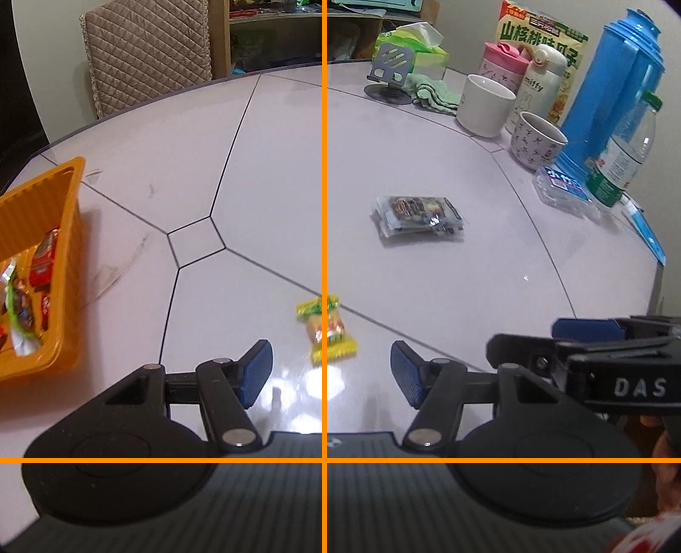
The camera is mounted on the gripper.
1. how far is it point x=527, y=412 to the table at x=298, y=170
It's about 0.323 meters.
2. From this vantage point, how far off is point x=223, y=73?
Somewhere near 0.848 meters.
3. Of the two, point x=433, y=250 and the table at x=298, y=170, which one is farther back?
The table at x=298, y=170 is more distant.
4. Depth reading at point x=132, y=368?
Approximately 0.193 meters.
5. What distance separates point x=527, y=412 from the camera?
It's 0.060 meters away.
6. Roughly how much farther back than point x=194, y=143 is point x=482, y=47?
It's 0.561 meters farther away.
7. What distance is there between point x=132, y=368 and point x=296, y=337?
My estimate is 0.129 meters.
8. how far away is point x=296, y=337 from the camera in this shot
Close to 0.226 meters.
